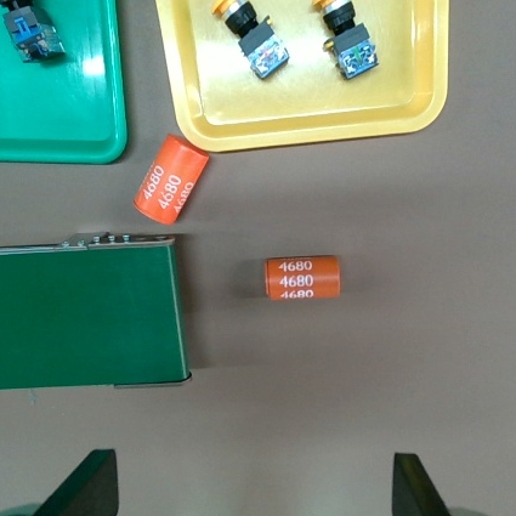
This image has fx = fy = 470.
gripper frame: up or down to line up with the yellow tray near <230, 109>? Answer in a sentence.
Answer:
For pointing at the yellow tray near <230, 109>, the required vertical shift in gripper coordinates is up.
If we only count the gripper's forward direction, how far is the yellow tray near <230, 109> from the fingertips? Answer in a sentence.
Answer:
Measured along the approach axis, the fingertips are short of the yellow tray near <230, 109> by 34 cm.
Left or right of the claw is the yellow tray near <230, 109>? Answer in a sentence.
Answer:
To center on the yellow tray near <230, 109>, the arm must translate left.
